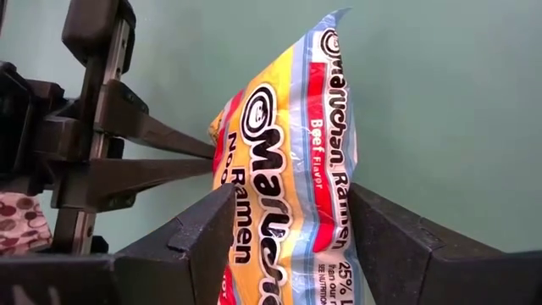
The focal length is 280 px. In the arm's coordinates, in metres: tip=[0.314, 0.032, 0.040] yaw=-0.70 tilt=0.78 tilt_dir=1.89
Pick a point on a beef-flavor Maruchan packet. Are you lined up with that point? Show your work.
Beef-flavor Maruchan packet: at (291, 169)
Where the gripper would land, going straight down: (296, 199)
Error right in the image ≈ 0.004 m
Error up in the image ≈ 0.012 m
Image right, in the arm's axes = (cos(yaw), sin(yaw)) = (cos(-0.70), sin(-0.70)) = (0.765, -0.644)
Image up, in the arm's axes = (-sin(yaw), cos(yaw)) = (0.644, 0.765)
Move = error right × image right + error up × image up = 0.004 × (0.765, -0.644) + 0.012 × (0.644, 0.765) = (0.011, 0.007) m
Target = tip + move = (0.314, 0.032) + (0.011, 0.007) = (0.325, 0.039) m
Distance to move = √(0.011² + 0.007²) = 0.013 m
Lined up (within 0.02 m)? 0.013 < 0.02, so yes
